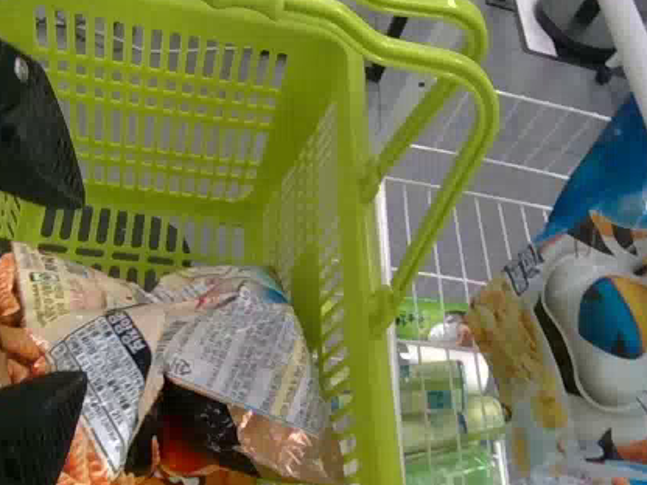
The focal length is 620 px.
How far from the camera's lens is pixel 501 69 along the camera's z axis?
196.7 cm

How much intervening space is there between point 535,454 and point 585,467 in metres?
0.035

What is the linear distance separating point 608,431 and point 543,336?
0.247ft

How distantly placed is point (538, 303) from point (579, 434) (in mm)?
91

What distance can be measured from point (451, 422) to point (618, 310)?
1.090 ft

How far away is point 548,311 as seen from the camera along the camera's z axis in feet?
1.377

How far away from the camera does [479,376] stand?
73.2 centimetres

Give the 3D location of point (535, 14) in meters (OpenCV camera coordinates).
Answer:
(0.726, -0.781, 2.182)

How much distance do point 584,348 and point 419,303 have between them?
37.7 cm

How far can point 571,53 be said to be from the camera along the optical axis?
2.102 meters

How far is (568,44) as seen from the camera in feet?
6.863

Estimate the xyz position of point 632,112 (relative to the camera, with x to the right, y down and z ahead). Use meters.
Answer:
(0.201, -0.084, 0.412)

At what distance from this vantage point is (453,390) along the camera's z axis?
0.666 m

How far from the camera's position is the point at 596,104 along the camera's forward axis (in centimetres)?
197.5

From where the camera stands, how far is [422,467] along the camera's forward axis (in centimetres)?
65.4

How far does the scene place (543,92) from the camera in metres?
1.951

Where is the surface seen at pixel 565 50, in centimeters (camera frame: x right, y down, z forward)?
(79.9, -63.6, 210.4)
